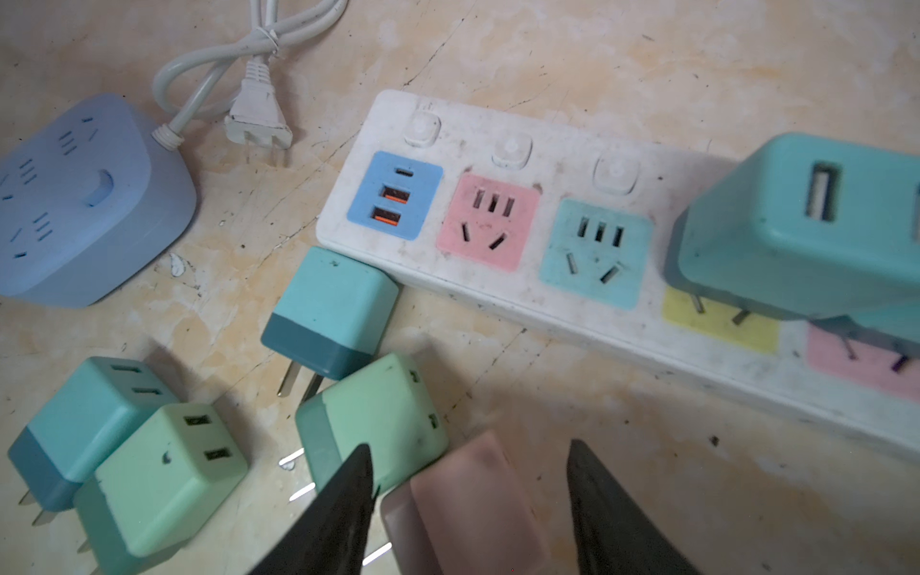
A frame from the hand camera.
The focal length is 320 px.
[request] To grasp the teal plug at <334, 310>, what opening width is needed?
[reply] I'd put it at 45mm.
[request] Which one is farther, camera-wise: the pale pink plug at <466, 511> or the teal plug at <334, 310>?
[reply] I'd go with the teal plug.
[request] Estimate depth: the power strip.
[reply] It's about 140mm away.
